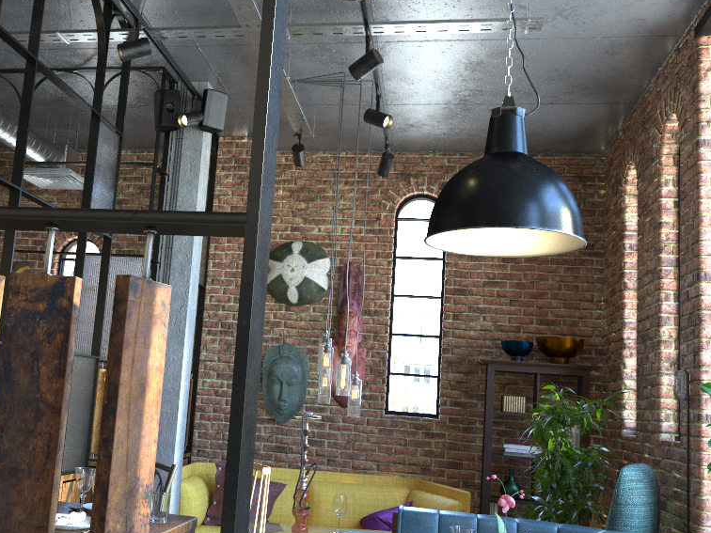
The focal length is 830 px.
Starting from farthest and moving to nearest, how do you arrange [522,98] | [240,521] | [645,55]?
[522,98], [645,55], [240,521]

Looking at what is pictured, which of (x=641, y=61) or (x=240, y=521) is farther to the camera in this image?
(x=641, y=61)

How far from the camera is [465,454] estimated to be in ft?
20.9

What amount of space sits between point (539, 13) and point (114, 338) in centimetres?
416

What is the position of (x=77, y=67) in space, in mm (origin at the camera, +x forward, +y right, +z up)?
(5249, -1817, 1310)

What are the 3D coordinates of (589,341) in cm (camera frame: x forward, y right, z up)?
(644, 171, -56)

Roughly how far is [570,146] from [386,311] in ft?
6.11

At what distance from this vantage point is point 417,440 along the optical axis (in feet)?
21.1

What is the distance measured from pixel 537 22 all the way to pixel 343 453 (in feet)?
11.8

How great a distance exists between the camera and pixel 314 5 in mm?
4347

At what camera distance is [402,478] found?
6.35m

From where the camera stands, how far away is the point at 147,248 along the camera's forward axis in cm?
67

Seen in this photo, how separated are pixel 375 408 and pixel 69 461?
291cm

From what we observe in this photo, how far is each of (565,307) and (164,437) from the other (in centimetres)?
319

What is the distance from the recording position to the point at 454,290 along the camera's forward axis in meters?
6.59

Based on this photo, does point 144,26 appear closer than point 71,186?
Yes

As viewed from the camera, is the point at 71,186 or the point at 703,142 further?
the point at 71,186

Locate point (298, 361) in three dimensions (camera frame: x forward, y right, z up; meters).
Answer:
(6.52, -0.45, -0.75)

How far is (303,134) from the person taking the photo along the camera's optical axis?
6.04 m

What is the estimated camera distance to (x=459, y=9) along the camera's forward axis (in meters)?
4.38

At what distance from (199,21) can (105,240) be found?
1.33 meters

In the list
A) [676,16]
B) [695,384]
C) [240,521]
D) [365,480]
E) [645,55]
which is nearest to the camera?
[240,521]

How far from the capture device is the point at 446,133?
635 centimetres
